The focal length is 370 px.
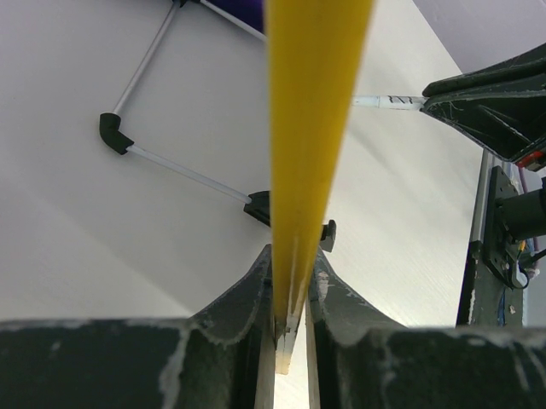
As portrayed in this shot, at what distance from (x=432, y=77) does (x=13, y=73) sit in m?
0.51

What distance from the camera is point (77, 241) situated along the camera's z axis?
0.647ft

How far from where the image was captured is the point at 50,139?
0.673 feet

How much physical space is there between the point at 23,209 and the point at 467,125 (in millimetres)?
286

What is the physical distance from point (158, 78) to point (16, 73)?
0.08 m

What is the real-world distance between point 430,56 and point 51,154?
539mm

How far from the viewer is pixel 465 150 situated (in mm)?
522

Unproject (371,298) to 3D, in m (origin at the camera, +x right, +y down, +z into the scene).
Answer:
(0.085, 0.081, 0.311)

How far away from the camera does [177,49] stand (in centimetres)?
27.3

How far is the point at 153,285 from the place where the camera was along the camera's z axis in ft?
0.69

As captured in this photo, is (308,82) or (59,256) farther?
(59,256)

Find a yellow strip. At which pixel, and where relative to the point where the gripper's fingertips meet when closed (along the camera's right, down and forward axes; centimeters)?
(312, 128), offset (-0.2, -2.9, -10.0)

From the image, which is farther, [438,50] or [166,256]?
[438,50]

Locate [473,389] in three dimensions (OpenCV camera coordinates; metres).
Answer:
(0.016, 0.015, 0.029)

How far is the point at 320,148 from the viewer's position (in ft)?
0.17

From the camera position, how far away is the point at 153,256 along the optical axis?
0.22m

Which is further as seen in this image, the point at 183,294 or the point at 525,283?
the point at 525,283

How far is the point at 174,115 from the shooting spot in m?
0.26
